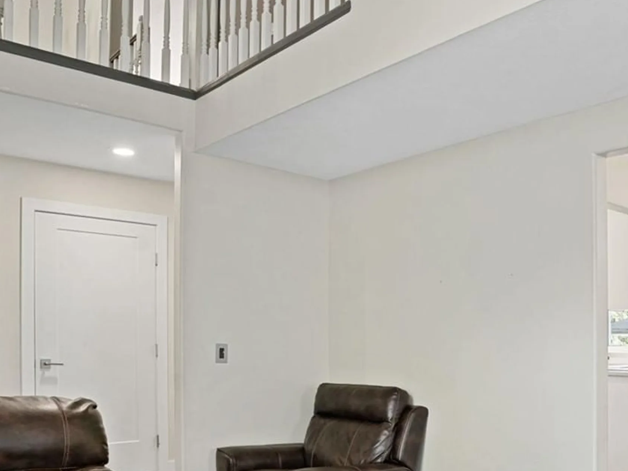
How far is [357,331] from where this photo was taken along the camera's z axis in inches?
179

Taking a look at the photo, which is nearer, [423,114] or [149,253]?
[423,114]

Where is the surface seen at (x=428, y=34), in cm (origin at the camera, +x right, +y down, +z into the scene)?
(46, -76, 271)

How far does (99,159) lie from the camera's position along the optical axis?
17.1 ft

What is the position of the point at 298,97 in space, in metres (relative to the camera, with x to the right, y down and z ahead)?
(-0.05, -0.65, 3.46)

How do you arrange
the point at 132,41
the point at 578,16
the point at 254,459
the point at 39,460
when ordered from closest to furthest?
the point at 578,16, the point at 39,460, the point at 254,459, the point at 132,41

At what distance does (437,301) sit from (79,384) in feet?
9.65

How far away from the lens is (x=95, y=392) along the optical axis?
5317 mm

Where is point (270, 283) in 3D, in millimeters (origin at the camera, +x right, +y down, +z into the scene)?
(-275, 343, 4579)

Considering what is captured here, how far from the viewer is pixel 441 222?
4.02m

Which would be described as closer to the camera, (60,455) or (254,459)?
(60,455)

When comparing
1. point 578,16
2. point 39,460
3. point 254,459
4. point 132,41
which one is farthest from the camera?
point 132,41

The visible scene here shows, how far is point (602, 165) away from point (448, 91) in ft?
2.82

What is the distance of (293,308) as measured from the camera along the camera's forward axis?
15.3 feet

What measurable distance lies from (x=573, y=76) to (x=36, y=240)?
13.2 feet

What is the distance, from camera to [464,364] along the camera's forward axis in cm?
376

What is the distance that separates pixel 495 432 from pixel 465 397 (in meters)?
0.30

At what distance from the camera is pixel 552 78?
2912 mm

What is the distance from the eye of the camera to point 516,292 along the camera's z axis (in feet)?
11.5

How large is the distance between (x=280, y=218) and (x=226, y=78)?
1008mm

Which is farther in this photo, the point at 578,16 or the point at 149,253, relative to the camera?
the point at 149,253

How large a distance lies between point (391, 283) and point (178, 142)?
1.58 m

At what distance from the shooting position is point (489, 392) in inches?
141
